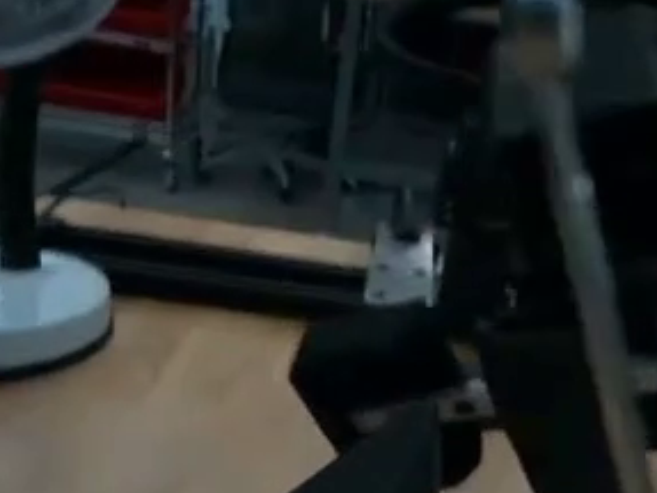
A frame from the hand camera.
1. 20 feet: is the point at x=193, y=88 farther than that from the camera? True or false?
False.
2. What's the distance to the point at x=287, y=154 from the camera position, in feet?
11.9 feet.
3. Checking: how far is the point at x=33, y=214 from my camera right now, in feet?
1.7 feet.
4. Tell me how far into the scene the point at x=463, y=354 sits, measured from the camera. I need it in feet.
0.7 feet.
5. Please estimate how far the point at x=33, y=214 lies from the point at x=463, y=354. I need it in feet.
1.3 feet.
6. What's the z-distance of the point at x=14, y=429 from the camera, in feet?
1.3 feet.
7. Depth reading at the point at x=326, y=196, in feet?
10.8 feet.
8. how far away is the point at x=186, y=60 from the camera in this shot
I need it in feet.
11.2 feet.
